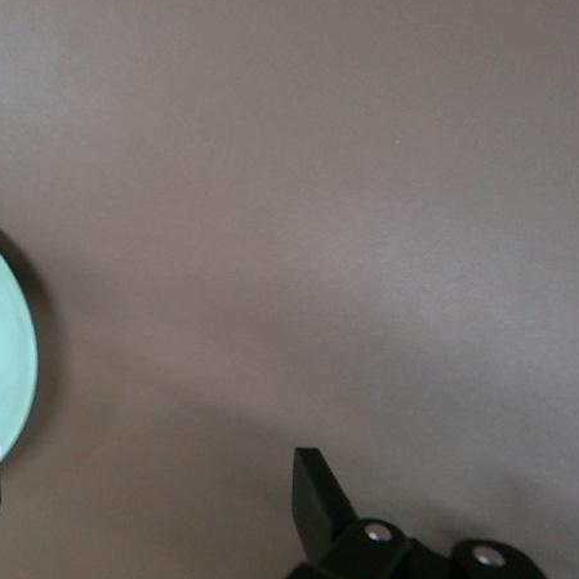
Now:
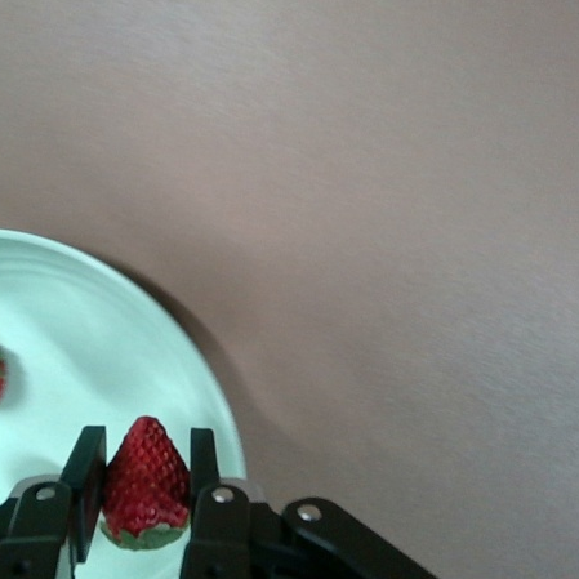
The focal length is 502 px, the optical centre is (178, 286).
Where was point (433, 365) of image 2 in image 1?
[118, 182]
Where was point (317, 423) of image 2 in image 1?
[69, 248]
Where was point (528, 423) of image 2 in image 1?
[185, 197]
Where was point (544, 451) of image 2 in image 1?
[201, 211]
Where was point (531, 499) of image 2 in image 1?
[209, 244]
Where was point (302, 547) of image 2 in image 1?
on the gripper
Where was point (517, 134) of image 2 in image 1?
[101, 30]
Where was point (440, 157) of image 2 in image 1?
[67, 56]
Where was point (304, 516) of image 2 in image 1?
on the gripper
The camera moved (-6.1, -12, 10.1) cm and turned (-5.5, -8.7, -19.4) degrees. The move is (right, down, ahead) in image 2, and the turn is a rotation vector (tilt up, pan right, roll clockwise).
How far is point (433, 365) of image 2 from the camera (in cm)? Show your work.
In image 1: (118, 182)
Lens distortion: small
Corrected for the turn = (118, 182) rotated by (5.5, 8.7, 19.4) degrees = (240, 130)
Parallax in y = 130 - 365 = -235 px
Pixels from centre = 130 - 286 = -156 px
Depth = (focal length * move down - pixels from centre * move ahead) / parallax = (502 * (-12) - (-156) * 10.1) / (-235) = (-6024 - (-1575.6)) / (-235) = -4448.4 / (-235) = 18.9 cm
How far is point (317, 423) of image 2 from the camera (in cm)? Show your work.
In image 1: (69, 248)
Lens distortion: small
Corrected for the turn = (69, 248) rotated by (5.5, 8.7, 19.4) degrees = (171, 180)
Parallax in y = 180 - 423 = -243 px
Pixels from centre = 180 - 286 = -106 px
Depth = (focal length * move down - pixels from centre * move ahead) / parallax = (502 * (-12) - (-106) * 10.1) / (-243) = (-6024 - (-1070.6)) / (-243) = -4953.4 / (-243) = 20.4 cm
